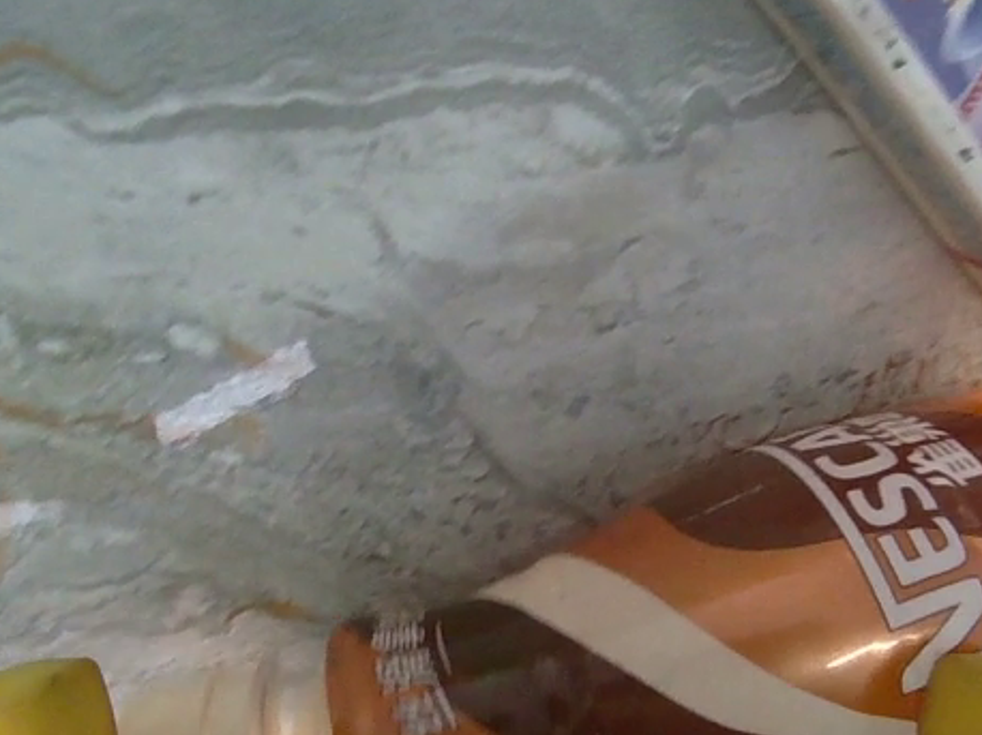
Toward which side of the frame must the brown Nescafe bottle seen at (727, 616) be moved to get to the printed card seen at (963, 16)? Say left or right.
right
To drag the brown Nescafe bottle seen at (727, 616) across to the printed card seen at (963, 16), does it go up or down in the image?
up
